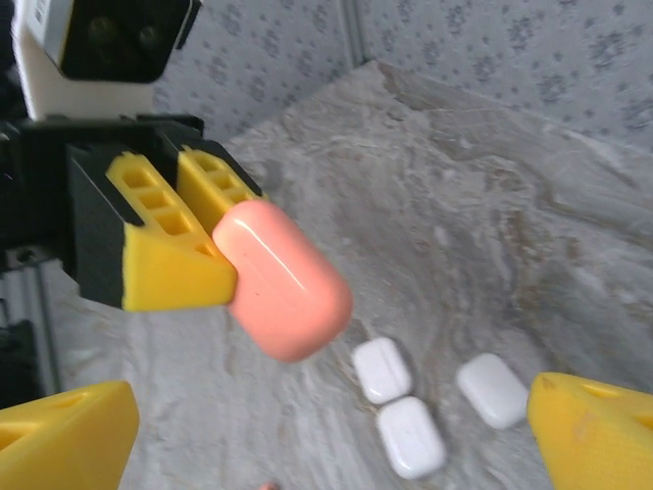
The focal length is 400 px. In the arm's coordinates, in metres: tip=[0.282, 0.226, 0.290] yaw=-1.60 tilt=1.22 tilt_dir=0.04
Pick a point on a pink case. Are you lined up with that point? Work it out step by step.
Pink case: at (293, 301)
Where the gripper would land, going straight down: below the picture
Offset right in the picture ≈ -0.016 m
Offset up in the picture ≈ 0.041 m
Picture right, in the arm's axes = (cos(yaw), sin(yaw)) = (cos(-1.60), sin(-1.60)) = (-0.029, -1.000)
Picture up, in the arm's axes = (-sin(yaw), cos(yaw)) = (1.000, -0.029)
Move = offset right * picture right + offset up * picture up = -0.016 * (-0.029, -1.000) + 0.041 * (1.000, -0.029) = (0.041, 0.015) m
Target = tip + move = (0.282, 0.226) + (0.041, 0.015) = (0.323, 0.241) m
Distance to move = sqrt(0.041^2 + 0.015^2) = 0.044 m
Lined up (within 0.02 m)? 0.044 >= 0.02, so no
